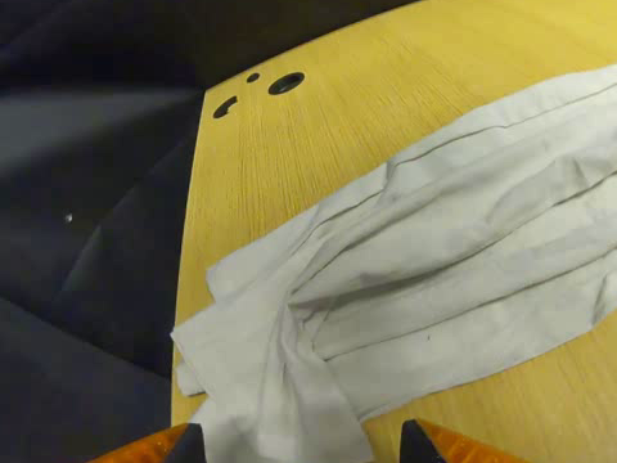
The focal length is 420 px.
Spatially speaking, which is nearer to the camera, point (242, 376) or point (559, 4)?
point (242, 376)

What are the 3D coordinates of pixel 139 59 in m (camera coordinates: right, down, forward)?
(-0.249, -0.293, 0.527)

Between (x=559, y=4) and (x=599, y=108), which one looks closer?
(x=599, y=108)

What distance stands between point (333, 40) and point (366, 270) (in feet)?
1.616

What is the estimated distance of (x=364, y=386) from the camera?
0.679 feet

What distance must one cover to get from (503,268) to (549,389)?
0.079 meters

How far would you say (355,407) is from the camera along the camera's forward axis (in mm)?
203

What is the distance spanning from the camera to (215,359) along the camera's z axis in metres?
0.256

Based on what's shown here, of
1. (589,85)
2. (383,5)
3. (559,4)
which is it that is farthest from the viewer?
(383,5)

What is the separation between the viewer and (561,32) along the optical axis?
355 millimetres

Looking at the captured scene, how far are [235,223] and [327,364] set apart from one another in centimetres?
19.0

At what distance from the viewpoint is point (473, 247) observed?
21.8 centimetres

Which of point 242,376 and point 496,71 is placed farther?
point 496,71

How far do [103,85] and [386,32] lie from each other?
42.7 centimetres

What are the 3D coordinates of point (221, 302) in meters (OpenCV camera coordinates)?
(-0.061, 0.057, 0.282)

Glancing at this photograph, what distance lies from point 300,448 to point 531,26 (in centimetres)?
53.4

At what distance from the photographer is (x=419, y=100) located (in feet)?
1.215

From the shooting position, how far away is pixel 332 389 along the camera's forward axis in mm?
210

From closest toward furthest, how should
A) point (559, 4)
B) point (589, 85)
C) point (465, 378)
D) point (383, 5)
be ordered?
point (465, 378)
point (589, 85)
point (559, 4)
point (383, 5)

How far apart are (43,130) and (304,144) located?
425 millimetres

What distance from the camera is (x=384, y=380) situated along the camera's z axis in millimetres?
205

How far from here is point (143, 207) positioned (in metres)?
0.638

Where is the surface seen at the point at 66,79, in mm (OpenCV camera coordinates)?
(-358, -262, 498)
